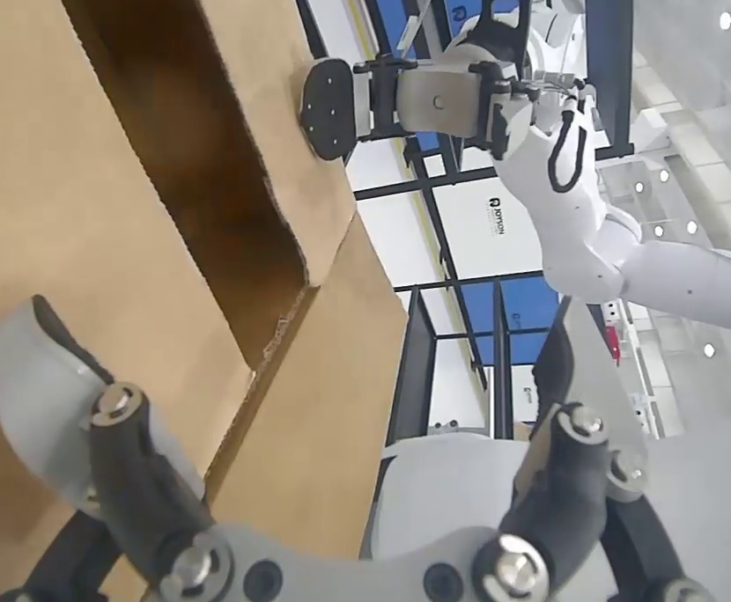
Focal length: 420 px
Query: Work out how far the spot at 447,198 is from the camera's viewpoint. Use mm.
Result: 3357 millimetres
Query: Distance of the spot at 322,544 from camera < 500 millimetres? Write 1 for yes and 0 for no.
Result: 1
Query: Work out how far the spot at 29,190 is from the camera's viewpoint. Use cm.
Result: 10.2 centimetres
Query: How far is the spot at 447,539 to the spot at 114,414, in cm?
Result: 6.0 centimetres
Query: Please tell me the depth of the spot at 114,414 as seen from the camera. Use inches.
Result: 2.9 inches
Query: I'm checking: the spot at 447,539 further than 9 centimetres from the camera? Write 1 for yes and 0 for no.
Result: 0
